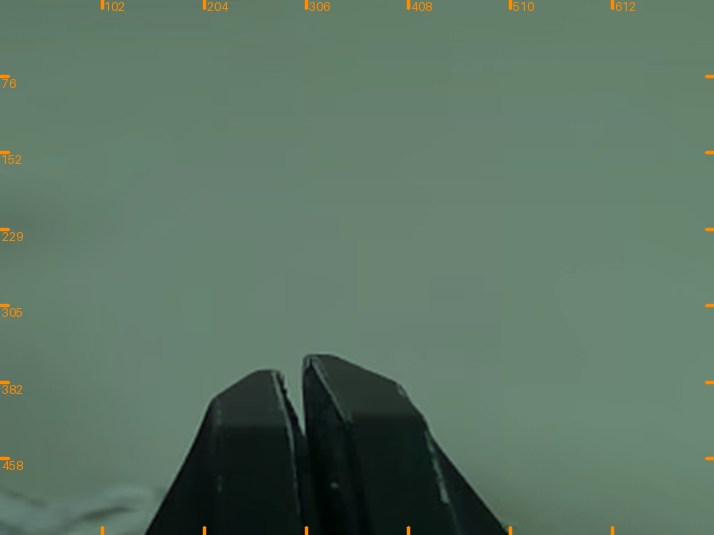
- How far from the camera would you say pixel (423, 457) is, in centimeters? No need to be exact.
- 7 cm.
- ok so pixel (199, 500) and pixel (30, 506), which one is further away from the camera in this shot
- Pixel (30, 506).
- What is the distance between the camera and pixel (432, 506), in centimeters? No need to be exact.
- 7 cm.
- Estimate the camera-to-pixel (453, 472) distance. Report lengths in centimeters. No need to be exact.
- 7 cm.
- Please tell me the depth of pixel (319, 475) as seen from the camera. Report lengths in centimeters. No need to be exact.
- 8 cm.
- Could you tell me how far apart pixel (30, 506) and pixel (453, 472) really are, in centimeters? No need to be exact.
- 14 cm.
